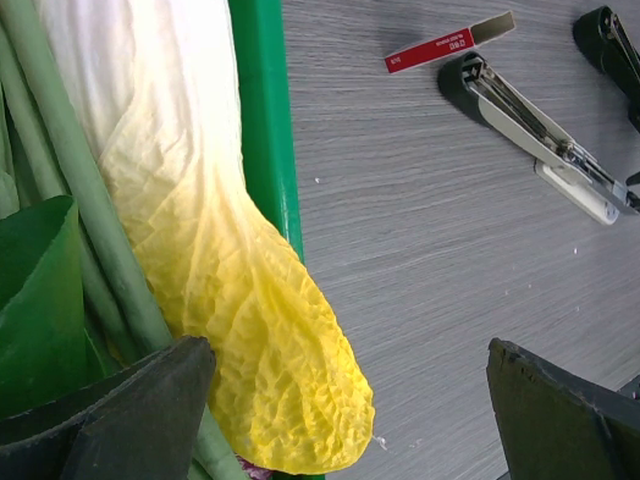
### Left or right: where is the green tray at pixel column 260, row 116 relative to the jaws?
Left.

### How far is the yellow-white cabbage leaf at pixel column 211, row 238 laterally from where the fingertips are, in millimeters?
44 mm left.

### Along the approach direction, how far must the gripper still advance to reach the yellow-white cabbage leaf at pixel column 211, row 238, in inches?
1.3 in.

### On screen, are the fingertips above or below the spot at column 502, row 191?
Below.

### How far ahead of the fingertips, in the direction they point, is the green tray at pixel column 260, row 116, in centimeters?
9.6 cm.

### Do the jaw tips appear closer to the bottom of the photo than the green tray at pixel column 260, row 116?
Yes.

